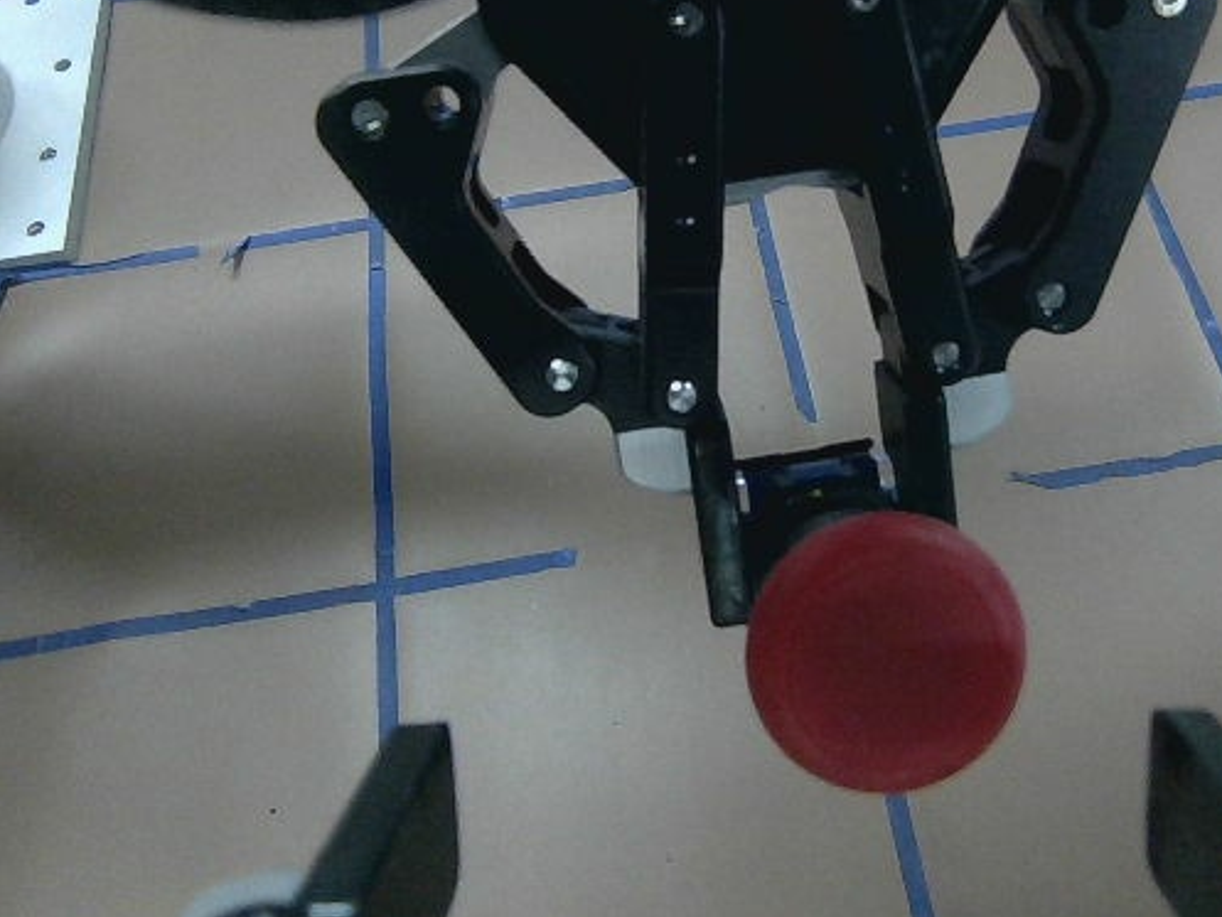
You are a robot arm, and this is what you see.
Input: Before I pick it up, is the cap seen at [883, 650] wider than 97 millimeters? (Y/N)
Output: N
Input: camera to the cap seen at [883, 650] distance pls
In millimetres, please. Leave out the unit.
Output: 163
